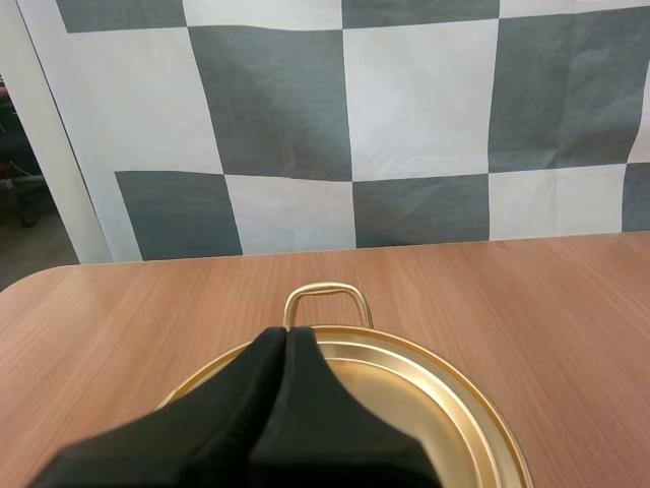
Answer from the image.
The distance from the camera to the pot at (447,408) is 19.5 cm.
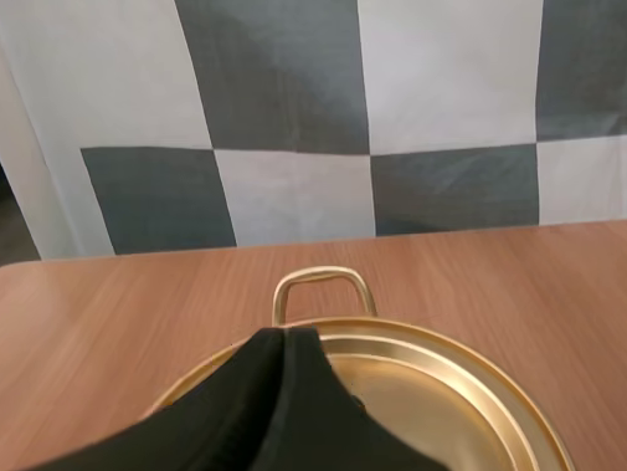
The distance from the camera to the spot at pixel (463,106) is 42.6 cm.
